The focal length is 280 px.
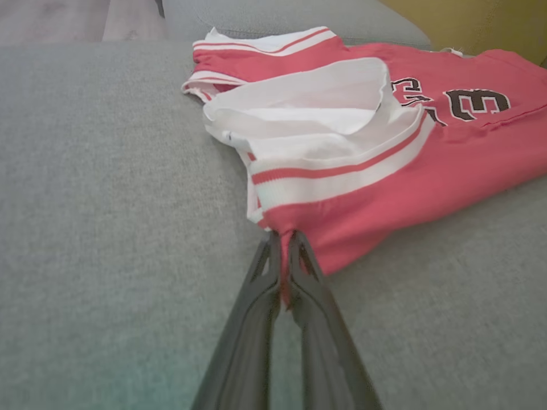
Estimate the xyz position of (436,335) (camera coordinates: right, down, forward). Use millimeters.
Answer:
(66, 53, 108)

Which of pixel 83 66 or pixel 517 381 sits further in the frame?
pixel 83 66

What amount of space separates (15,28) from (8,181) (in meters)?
1.56

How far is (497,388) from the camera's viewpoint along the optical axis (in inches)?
3.91

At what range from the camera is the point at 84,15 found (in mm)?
1320

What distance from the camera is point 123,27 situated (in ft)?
4.19

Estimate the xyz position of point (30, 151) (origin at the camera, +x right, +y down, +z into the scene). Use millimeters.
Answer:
(-125, -27, 144)

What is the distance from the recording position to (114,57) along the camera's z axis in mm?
242

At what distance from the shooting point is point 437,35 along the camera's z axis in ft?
2.18

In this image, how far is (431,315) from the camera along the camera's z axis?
0.11 meters

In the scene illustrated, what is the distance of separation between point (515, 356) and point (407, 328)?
51 mm

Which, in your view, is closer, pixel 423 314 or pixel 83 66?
pixel 423 314

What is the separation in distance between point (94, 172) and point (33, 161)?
0.03m

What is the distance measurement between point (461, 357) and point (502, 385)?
0.02 meters

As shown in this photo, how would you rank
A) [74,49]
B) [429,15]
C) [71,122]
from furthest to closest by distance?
[429,15], [74,49], [71,122]

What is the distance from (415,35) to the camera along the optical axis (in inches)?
22.96

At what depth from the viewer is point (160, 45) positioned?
0.909ft

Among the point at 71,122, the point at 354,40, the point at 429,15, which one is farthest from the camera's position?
the point at 429,15

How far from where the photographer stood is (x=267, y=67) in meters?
0.25

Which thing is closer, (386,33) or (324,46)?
(324,46)

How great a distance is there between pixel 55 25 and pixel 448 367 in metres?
1.71

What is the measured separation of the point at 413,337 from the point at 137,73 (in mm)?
254

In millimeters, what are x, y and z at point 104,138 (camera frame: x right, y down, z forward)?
(-95, -37, 159)
